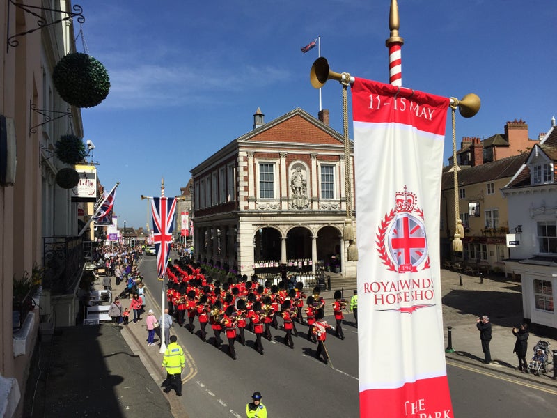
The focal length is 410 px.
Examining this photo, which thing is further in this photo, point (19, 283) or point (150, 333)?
point (150, 333)

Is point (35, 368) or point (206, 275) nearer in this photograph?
point (35, 368)

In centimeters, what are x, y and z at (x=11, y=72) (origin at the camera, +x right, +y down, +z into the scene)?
(-393, -200, 598)

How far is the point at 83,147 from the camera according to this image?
42.6ft

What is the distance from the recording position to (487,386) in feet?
37.5

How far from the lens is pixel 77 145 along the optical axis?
41.9 feet

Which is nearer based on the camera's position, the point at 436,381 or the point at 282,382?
the point at 436,381

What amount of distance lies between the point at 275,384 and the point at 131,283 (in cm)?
1941

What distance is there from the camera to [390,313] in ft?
13.9

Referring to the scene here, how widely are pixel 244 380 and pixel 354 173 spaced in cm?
956

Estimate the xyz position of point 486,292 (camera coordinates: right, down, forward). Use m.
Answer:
(13.62, 5.45, 26.62)

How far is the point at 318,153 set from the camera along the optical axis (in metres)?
32.2

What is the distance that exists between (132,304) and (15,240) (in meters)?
12.1

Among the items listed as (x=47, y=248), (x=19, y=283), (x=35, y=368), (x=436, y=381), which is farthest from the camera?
(x=47, y=248)

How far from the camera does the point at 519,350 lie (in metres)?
12.6

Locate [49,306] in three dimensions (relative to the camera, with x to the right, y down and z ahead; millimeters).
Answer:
(-6630, 2816, 11773)

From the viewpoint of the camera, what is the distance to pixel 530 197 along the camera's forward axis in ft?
62.5

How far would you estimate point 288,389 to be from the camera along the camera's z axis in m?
11.1

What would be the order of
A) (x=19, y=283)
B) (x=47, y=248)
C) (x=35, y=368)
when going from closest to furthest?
(x=19, y=283), (x=35, y=368), (x=47, y=248)

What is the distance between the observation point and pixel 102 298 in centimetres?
2402

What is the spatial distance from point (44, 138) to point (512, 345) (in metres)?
18.6

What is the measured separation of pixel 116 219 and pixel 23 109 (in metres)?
41.3

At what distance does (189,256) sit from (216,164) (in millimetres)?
21101
